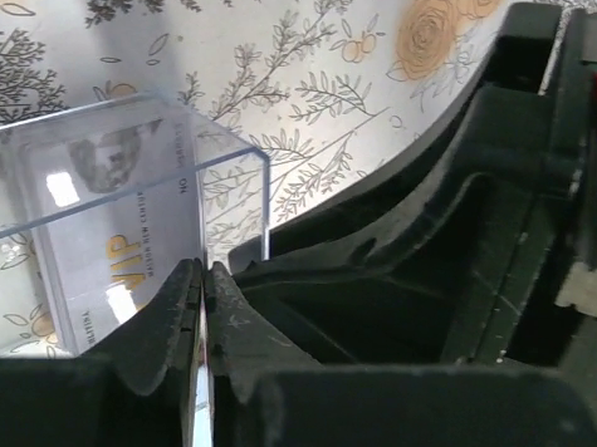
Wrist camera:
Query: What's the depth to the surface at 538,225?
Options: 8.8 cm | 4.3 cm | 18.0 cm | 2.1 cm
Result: 8.8 cm
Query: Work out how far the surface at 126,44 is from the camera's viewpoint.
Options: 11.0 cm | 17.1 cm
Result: 17.1 cm
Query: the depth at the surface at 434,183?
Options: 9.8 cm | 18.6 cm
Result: 9.8 cm
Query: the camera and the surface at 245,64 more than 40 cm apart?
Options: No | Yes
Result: No
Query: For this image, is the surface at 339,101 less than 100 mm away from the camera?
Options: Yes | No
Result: No
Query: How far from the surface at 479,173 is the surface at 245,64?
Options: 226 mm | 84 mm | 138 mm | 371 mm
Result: 138 mm
